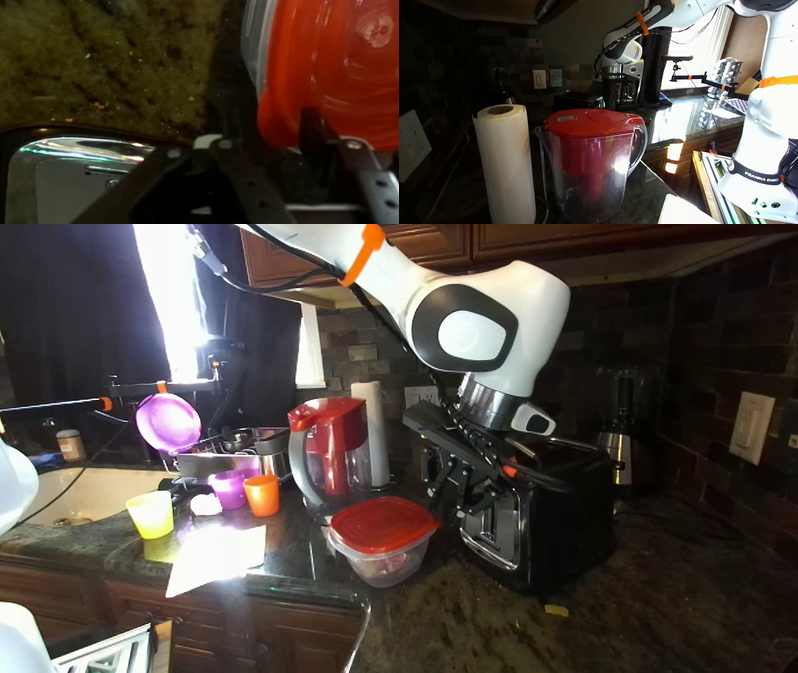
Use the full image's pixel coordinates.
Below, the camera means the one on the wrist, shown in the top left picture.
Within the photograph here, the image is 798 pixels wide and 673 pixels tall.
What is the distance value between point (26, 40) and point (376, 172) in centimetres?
20.3

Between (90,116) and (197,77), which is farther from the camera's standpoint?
(197,77)

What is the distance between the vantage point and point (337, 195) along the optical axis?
120mm

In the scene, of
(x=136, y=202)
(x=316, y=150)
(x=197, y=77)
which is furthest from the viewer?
(x=197, y=77)

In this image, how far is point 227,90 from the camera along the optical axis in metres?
0.28

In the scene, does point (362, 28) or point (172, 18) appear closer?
point (362, 28)

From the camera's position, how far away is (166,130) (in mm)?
269

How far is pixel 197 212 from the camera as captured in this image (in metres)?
0.12

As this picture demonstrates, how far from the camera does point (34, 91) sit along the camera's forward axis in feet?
0.73

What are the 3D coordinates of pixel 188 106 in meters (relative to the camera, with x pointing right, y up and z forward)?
(-0.009, 0.004, 0.269)

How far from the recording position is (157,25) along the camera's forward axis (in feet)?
0.78

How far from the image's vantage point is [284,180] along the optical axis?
1.097 feet

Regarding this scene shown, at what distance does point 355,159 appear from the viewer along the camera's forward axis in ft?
0.38

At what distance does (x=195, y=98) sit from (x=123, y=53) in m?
0.07

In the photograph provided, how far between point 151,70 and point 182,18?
43mm

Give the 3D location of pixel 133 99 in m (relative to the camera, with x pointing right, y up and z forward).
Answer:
(-0.048, 0.009, 0.251)

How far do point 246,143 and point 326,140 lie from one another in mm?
171
